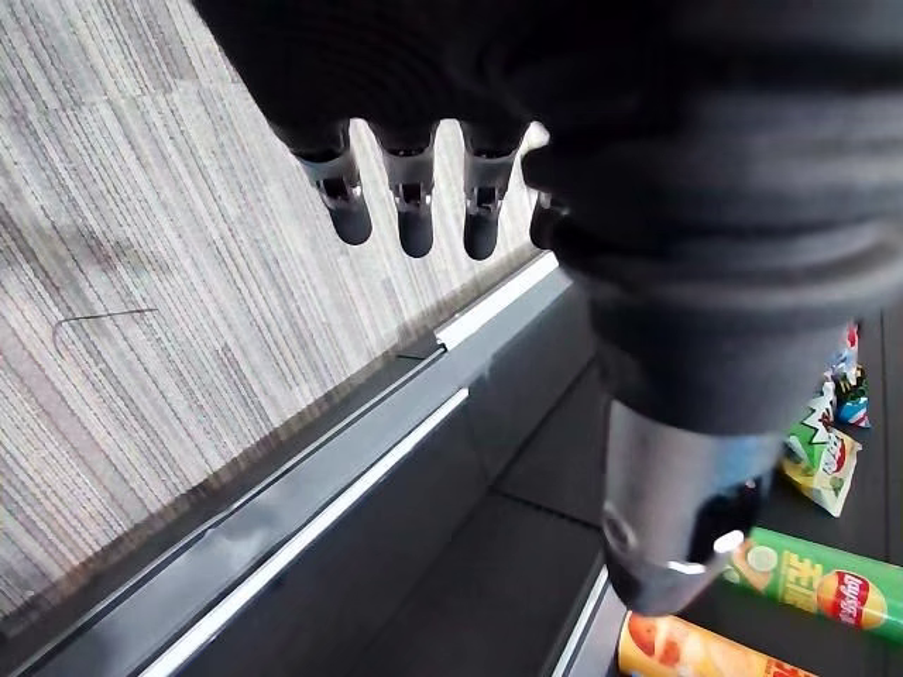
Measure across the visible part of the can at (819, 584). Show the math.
Physical size ≈ 5.6 cm
Endpoints: (811, 612), (832, 548)
Size in pixels = √((832 - 811)² + (612 - 548)²) = 67 px
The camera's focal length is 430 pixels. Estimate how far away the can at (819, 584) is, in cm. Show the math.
Depth = focal length × physical size / size in pixels = 430 × 5.6 / 67 = 35.9 cm
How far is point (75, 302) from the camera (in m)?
0.467
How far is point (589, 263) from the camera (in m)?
0.068
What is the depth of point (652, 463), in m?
0.081
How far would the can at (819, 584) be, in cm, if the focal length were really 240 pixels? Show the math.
Depth = focal length × physical size / size in pixels = 240 × 5.6 / 67 = 20.1 cm
